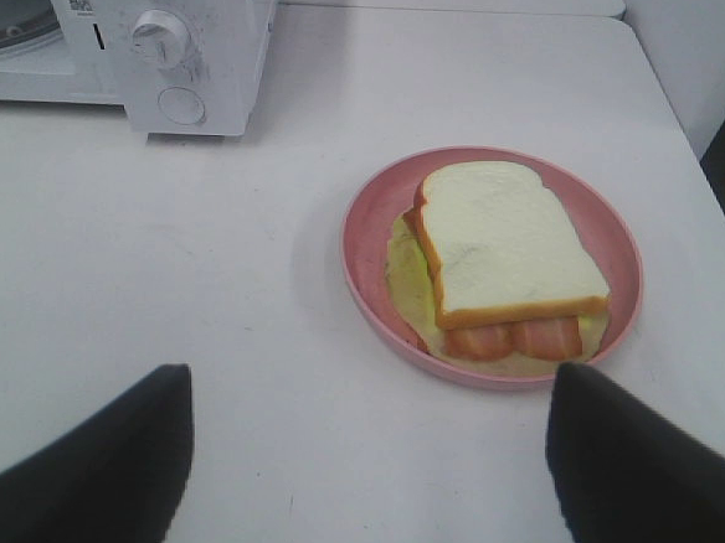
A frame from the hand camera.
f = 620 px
> Locate the sandwich and estimate the distance from the camera (centimetres).
(498, 246), 40cm
